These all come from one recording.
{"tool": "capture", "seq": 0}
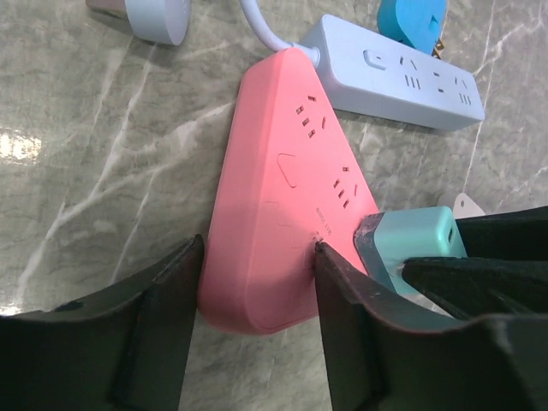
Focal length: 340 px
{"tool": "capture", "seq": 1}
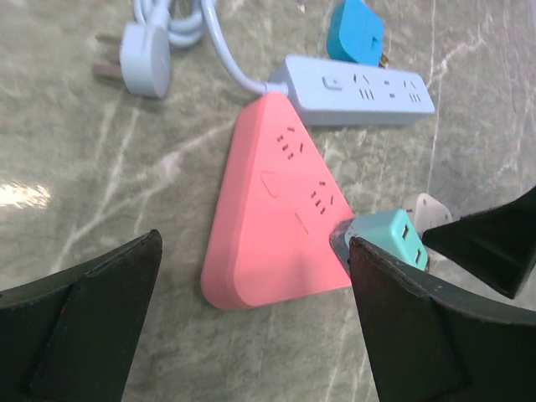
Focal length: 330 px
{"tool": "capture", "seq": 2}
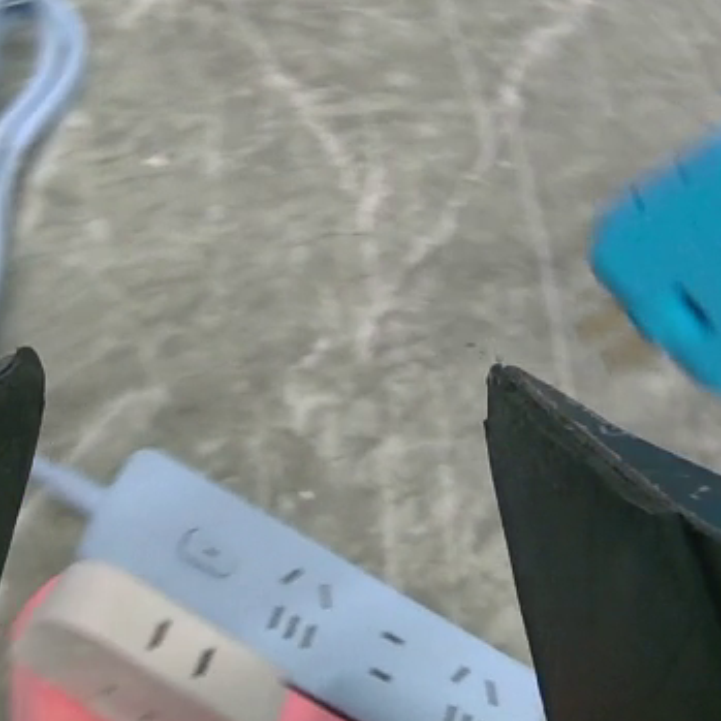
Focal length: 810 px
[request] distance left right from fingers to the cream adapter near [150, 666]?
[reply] Left by 27 millimeters.
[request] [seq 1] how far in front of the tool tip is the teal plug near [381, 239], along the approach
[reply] Roughly 22 millimeters.
